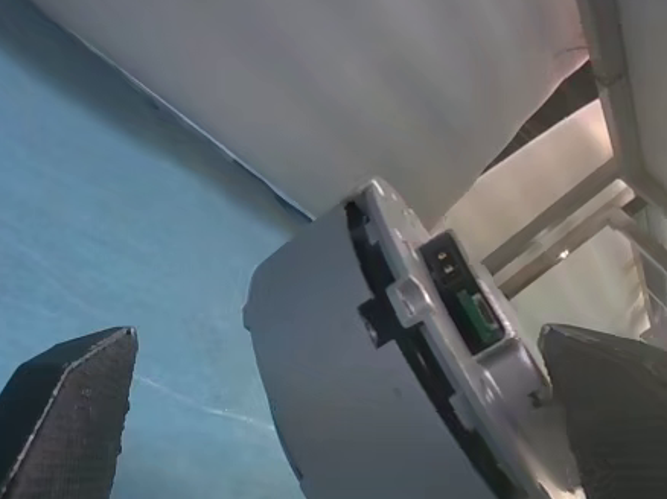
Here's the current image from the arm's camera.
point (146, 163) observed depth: 0.422 m
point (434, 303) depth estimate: 0.096 m
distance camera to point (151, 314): 0.272 m
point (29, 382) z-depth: 0.071 m
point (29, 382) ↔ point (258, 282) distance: 0.050 m
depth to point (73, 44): 0.484 m
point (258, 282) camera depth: 0.113 m
